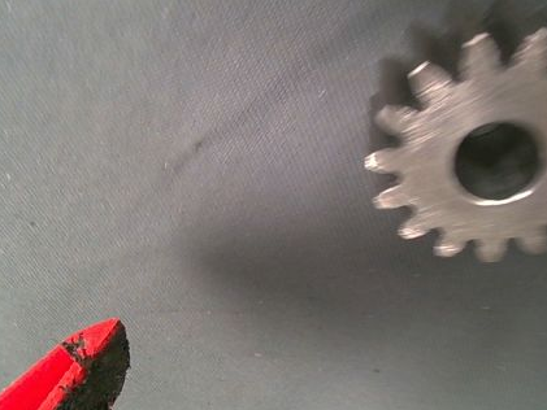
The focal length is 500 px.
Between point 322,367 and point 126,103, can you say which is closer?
point 126,103

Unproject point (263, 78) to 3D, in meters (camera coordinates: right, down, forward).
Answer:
(-0.002, -0.025, 0.100)

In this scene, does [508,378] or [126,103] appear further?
[508,378]

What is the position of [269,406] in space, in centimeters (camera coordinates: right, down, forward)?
(-0.1, 6.4, 16.0)

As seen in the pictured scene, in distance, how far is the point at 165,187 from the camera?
11.8 centimetres

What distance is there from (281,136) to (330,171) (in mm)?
13

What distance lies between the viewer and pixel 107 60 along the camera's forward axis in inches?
4.04

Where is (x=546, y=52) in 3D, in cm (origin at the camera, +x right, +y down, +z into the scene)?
(3.8, -2.1, 6.6)

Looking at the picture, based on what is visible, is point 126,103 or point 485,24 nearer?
point 485,24

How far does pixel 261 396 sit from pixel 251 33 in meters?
0.112

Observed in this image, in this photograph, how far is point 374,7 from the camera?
0.089 metres

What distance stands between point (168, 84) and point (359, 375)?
0.098 meters

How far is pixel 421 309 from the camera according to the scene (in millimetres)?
127

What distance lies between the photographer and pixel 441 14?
0.088 meters

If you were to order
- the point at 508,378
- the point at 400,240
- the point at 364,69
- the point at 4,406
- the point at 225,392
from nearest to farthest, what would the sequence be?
the point at 4,406
the point at 364,69
the point at 400,240
the point at 508,378
the point at 225,392

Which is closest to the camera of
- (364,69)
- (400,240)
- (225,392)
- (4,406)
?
(4,406)

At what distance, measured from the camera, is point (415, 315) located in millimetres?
129

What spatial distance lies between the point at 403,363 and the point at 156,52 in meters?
0.104

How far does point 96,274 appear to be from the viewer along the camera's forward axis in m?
0.138

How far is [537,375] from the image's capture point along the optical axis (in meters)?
0.134

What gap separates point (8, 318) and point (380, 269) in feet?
0.365

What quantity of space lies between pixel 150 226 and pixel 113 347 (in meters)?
0.039

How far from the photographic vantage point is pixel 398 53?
0.304ft
